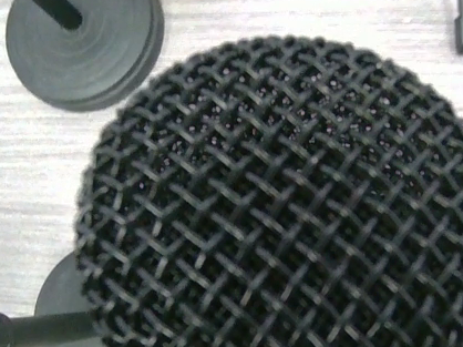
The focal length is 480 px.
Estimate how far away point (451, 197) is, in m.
0.067
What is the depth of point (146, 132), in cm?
6.9
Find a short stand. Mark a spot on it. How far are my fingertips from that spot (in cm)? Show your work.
Where the fingertips would meet: pixel (289, 301), depth ≈ 14.9 cm
Short stand: pixel (83, 23), depth ≈ 32.4 cm
Ahead = object depth - fingertip depth = 32.4 - 14.9 = 17.5 cm
Right of the fingertips ≈ -14.4 cm
Down from the fingertips ≈ -16.8 cm
Total distance = sqrt(ahead^2 + right^2 + down^2) = sqrt(17.5^2 + (-14.4)^2 + (-16.8)^2) = 28.2 cm
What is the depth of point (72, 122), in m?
0.338
